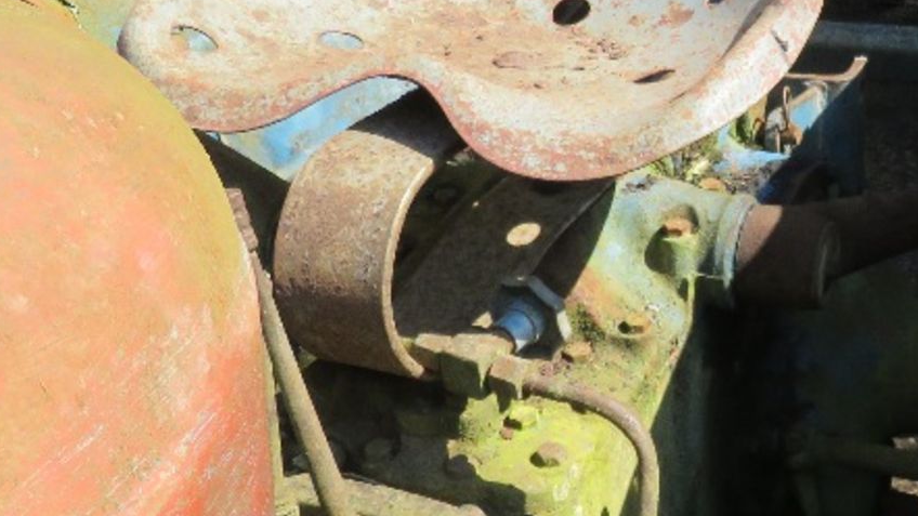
What's the distance between the point at (665, 275) and the pan seat with holes at (485, 29)?
A) 81 centimeters
B) 26 centimeters
C) 145 centimeters
D) 46 centimeters
B)
What's the z-distance of the pan seat with holes at (485, 29) from the camera?
A) 123 centimeters
B) 58 centimeters
A)
So how far away from us is the point at (665, 275) in this picture?
A) 505 centimeters
B) 141 centimeters
C) 75 centimeters
D) 267 centimeters
B)
From the camera's viewpoint, is the point at (540, 438) closer in than the point at (351, 260)?
A) Yes
B) No
B)
